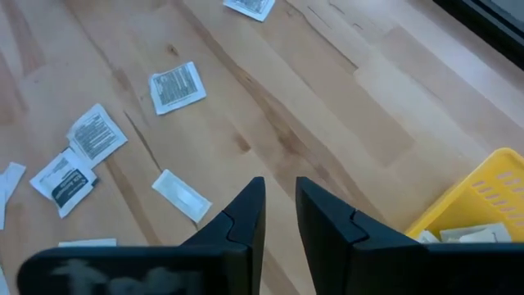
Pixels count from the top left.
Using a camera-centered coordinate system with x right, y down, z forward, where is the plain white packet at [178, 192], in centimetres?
(-8.0, 4.6, 25.9)

